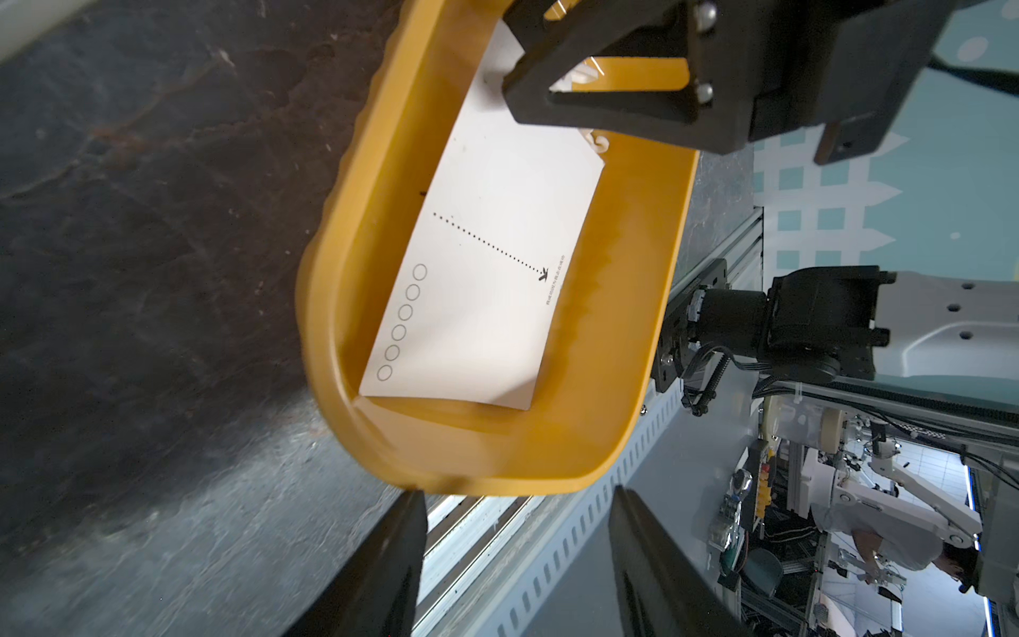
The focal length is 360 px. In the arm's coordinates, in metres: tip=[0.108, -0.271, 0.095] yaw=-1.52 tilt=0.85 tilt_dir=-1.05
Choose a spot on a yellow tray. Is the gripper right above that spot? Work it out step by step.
Yellow tray: pixel (553, 434)
Where the gripper would land: (483, 489)
Offset right in the picture ≈ 0.068 m
Offset up in the picture ≈ -0.016 m, after correcting for the viewing angle (in raw pixels, the point is above the landing spot)
Picture right, in the arm's axes = (cos(yaw), sin(yaw)) = (cos(-1.52), sin(-1.52)) = (0.051, -0.999)
Picture up, in the arm's axes = (-sin(yaw), cos(yaw)) = (0.999, 0.051)
Move = offset right × picture right + offset up × picture up = 0.068 × (0.051, -0.999) + (-0.016) × (0.999, 0.051) = (-0.013, -0.069) m
Target = tip + move = (0.108, -0.271) + (-0.013, -0.069) = (0.095, -0.340) m
Distance to move = √((-0.013)² + (-0.069)²) = 0.070 m
Lined up (within 0.02 m)? 0.070 ≥ 0.02, so no
